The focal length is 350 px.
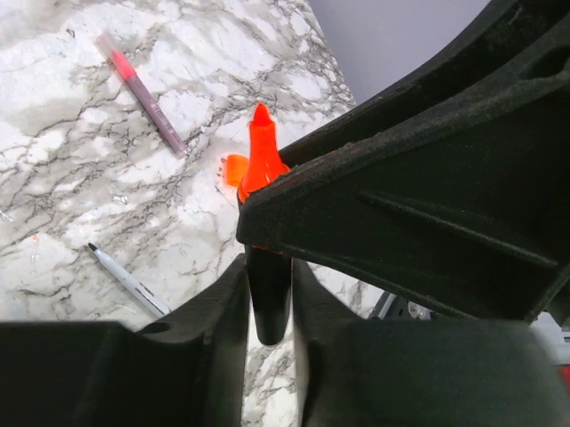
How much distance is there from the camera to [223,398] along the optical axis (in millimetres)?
84

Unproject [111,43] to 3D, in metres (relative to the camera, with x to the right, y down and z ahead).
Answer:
(-0.159, -0.157, 0.311)

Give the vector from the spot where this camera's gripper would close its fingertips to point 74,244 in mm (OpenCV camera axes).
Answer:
(-145, 0, 96)

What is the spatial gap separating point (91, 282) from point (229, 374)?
0.199 meters

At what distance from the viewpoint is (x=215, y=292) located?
0.101 m

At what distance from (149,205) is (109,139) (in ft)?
0.204

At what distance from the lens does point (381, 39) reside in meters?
0.616

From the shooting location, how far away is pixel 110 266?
0.253 m

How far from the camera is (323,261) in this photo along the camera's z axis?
0.100 metres

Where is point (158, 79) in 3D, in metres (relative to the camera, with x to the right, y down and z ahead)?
(-0.126, -0.135, 0.338)

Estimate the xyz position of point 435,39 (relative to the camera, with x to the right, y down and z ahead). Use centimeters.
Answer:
(24.7, -29.7, 57.6)

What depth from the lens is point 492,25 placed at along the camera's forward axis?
98 mm

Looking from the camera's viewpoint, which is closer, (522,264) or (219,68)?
(522,264)

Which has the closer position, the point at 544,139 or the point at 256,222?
the point at 544,139

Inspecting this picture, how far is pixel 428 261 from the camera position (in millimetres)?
97

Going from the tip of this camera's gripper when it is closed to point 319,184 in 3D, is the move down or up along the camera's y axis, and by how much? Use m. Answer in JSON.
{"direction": "up", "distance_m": 0.027}

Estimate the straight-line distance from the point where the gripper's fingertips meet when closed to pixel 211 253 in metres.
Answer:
0.191

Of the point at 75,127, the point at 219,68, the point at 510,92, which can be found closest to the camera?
the point at 510,92

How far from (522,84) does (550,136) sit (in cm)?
1.7

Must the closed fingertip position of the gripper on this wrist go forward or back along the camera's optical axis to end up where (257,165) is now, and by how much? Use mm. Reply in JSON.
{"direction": "back", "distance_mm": 43}

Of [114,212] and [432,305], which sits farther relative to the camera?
[114,212]

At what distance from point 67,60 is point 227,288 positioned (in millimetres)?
279

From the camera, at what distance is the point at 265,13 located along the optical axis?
0.510 m

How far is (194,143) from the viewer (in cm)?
34.9

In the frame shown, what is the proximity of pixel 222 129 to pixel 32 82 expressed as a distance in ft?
0.565

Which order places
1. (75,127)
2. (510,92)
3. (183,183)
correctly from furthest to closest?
(183,183) > (75,127) > (510,92)

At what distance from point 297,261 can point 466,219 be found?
6.3 centimetres
